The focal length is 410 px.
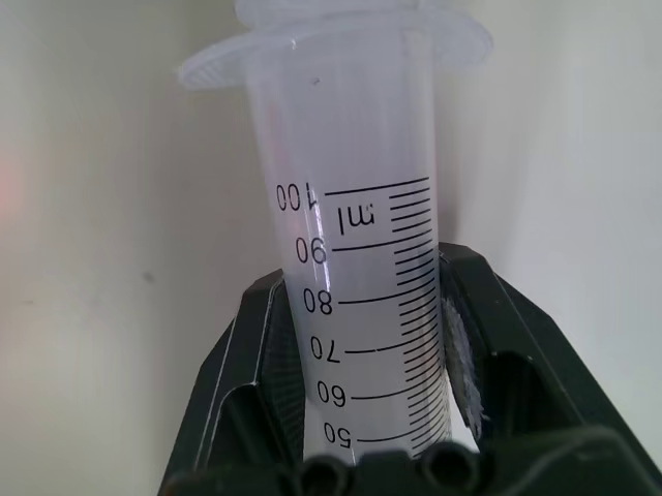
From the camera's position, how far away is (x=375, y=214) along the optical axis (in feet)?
0.23

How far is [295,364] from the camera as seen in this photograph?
79 millimetres

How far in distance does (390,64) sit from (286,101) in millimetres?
19

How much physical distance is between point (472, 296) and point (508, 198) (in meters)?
0.04

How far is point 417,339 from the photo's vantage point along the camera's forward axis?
0.08 metres

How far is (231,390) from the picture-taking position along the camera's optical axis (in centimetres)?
6.1

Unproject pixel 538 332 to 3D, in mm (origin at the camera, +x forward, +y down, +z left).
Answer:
(63, 13, -33)

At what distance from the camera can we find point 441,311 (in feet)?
0.27

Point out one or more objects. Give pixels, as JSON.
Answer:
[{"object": "clear graduated syringe", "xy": [356, 258]}]

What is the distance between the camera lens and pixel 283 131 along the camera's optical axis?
0.07m

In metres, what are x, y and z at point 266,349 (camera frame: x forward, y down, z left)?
(0.066, 0.016, 0.010)

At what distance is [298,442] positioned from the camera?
70 mm

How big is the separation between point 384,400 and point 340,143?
0.05 meters

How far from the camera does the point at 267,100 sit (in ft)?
0.23

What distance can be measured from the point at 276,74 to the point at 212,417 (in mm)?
56
